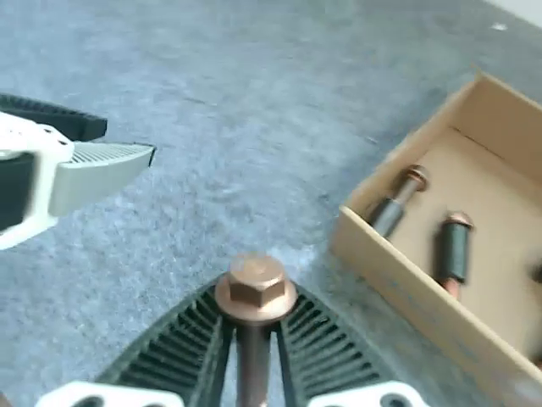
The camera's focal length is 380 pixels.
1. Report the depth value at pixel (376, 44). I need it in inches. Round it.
13
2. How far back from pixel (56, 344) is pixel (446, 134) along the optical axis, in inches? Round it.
3
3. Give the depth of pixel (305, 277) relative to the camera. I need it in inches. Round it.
9
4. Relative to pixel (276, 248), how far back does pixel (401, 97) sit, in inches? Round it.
3
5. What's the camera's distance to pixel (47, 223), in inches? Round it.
6
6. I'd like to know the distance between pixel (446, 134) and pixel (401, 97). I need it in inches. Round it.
2
